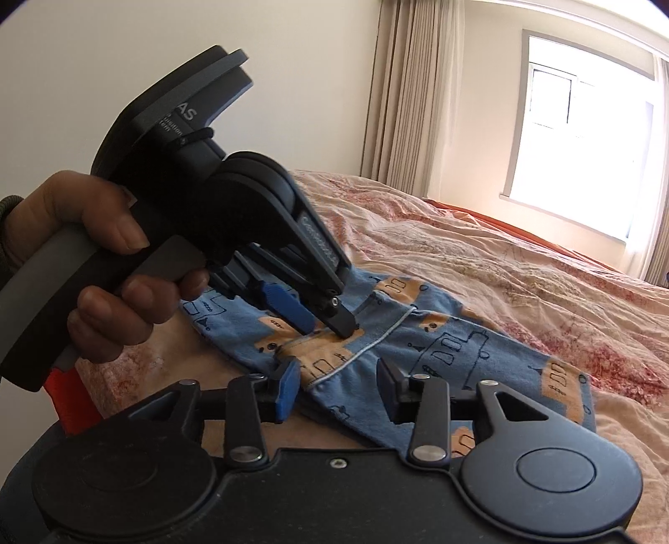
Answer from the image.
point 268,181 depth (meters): 0.120
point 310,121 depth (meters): 2.044
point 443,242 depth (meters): 0.536
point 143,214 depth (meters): 0.118
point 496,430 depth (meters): 0.061
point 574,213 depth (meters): 2.483
